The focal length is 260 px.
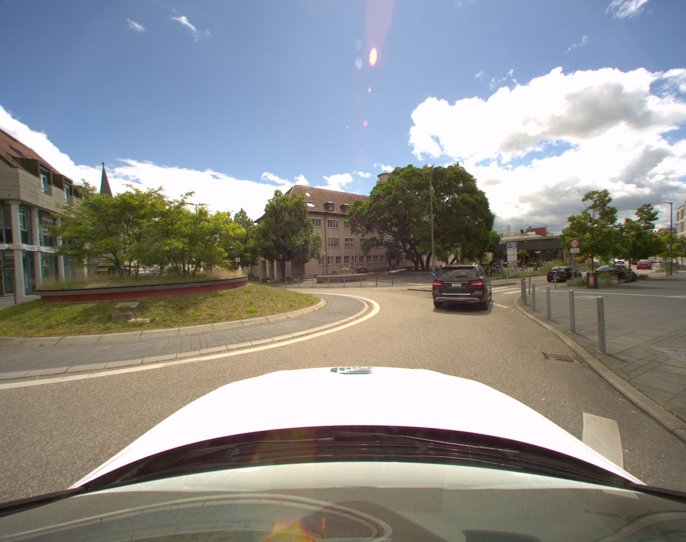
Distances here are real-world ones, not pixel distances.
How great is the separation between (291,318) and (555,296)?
487 inches

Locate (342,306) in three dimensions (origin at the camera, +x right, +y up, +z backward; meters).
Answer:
(-0.22, -1.56, -10.97)

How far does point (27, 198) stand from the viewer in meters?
19.4

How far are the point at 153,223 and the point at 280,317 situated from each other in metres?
6.38

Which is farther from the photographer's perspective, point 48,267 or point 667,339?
point 48,267

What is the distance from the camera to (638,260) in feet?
105

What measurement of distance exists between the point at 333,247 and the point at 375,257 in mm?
11124

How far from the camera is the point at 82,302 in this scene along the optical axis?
7.71 m

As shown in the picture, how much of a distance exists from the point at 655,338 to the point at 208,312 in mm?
10814

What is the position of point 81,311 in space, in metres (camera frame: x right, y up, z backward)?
(-7.35, -1.15, -7.09)

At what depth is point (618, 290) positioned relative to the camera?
45.3ft

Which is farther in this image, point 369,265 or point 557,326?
point 369,265

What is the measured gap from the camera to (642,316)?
23.9 feet

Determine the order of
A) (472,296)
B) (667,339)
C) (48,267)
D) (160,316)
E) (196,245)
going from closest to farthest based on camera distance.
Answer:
(667,339) < (160,316) < (472,296) < (196,245) < (48,267)

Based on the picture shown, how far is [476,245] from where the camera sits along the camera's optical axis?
3556 cm

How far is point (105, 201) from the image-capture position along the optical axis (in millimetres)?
9185

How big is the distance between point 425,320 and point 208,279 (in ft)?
25.6

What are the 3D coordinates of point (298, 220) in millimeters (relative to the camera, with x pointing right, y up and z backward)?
(-6632, 6570, -34914)

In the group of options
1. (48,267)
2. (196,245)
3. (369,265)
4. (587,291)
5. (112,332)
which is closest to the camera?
(112,332)

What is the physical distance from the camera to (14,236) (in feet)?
62.5

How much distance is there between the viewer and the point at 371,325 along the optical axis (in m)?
7.26

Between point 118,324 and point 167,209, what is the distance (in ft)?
13.3

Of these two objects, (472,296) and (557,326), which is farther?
(472,296)
